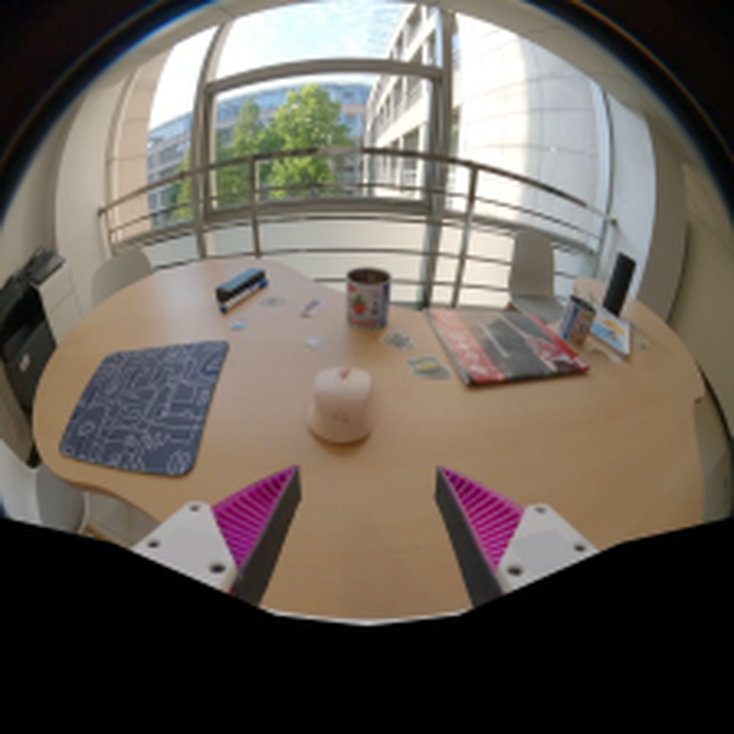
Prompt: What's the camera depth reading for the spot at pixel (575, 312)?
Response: 0.46 meters

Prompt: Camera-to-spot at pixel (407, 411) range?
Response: 0.34 meters

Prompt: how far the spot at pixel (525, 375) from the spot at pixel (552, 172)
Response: 2.09 meters

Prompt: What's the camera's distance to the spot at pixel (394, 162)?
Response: 1.39 meters

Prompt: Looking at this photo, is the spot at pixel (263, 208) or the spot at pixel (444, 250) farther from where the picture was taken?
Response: the spot at pixel (444, 250)

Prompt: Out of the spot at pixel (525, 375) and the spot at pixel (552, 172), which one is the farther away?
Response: the spot at pixel (552, 172)

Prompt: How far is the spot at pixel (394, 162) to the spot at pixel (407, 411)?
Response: 1.65 meters

